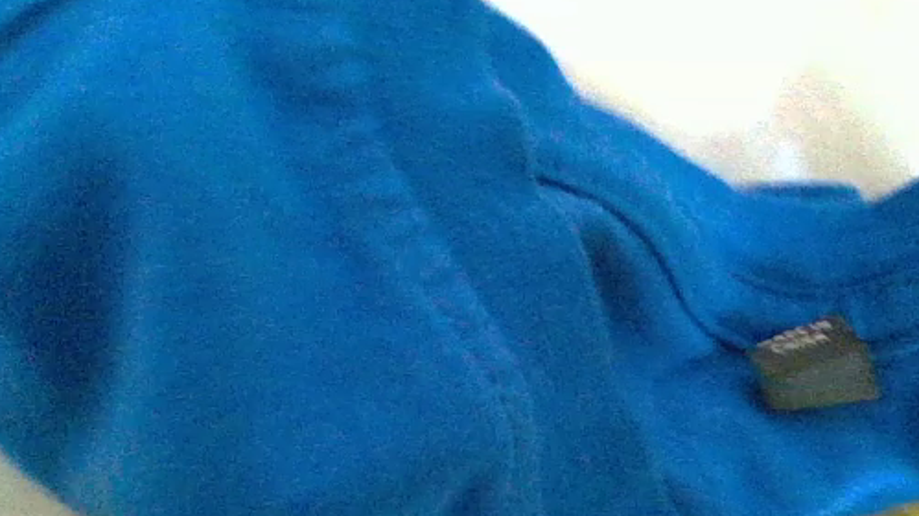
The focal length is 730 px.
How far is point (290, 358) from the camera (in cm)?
6.6
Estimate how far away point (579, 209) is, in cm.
9.6
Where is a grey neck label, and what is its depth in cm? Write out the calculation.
Position in the image: (811, 363)
Edges: (760, 387), (869, 352)
Size in the image = sqrt((869 - 760)^2 + (387 - 352)^2) = 114 px
Real size: about 1.8 cm
Distance from the camera = focal length * real size / size in the image = 730 * 1.8 / 114 = 11.5 cm
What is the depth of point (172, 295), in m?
0.065
